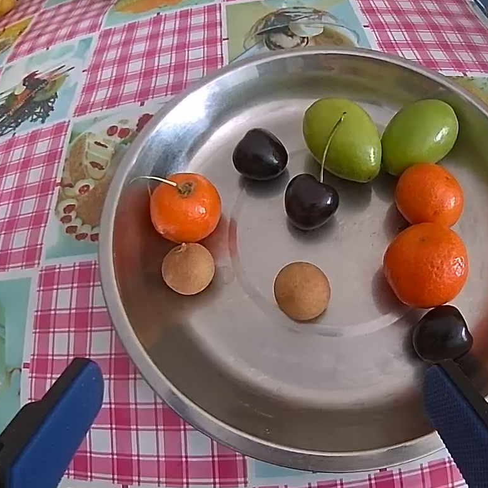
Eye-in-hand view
In this photo, the way the small tan fruit at <188, 265> must go, left or right, to reach the shallow round steel tray at <327, 392> is right.
Vertical direction of the small tan fruit at <188, 265> from the dark cherry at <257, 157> in the frame: down
The answer for where the small tan fruit at <188, 265> is vertically in the image relative to the shallow round steel tray at <327, 392> is up.
